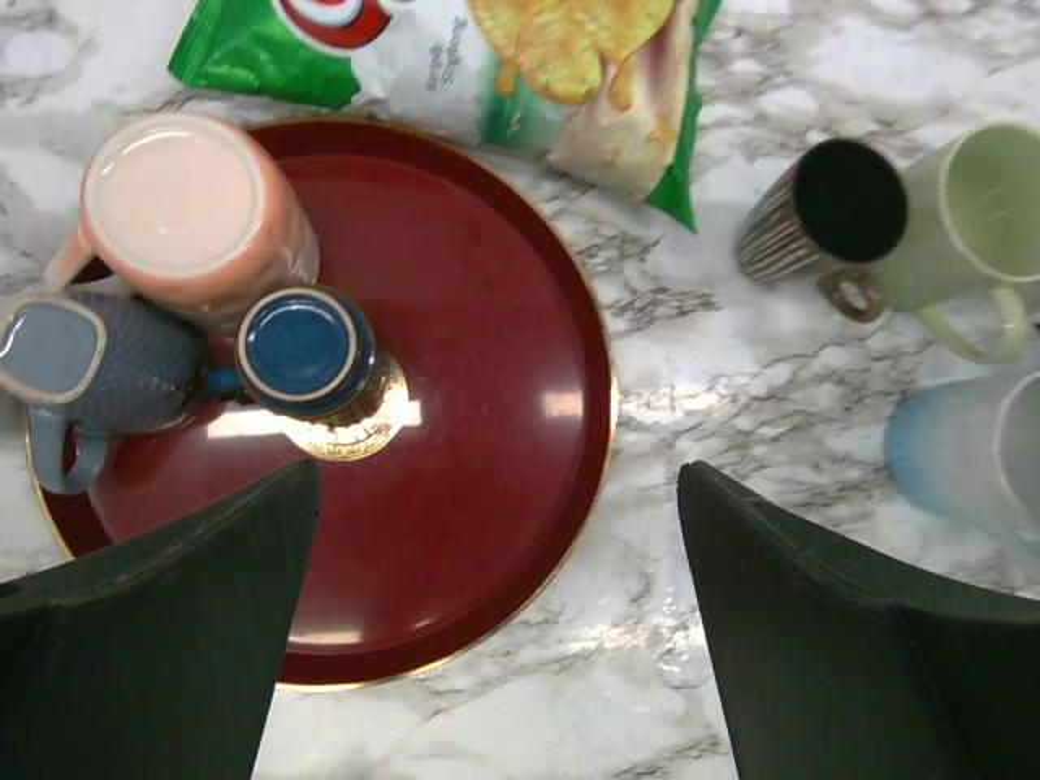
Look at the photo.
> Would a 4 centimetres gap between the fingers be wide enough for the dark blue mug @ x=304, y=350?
Nope
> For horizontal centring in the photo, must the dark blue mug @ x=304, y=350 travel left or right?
Right
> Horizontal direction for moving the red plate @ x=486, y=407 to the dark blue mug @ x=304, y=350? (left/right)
Left
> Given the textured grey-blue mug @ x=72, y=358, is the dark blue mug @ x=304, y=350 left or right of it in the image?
Right
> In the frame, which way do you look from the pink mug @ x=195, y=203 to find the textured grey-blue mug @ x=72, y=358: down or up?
Down
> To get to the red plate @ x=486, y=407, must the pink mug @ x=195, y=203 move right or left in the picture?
Right
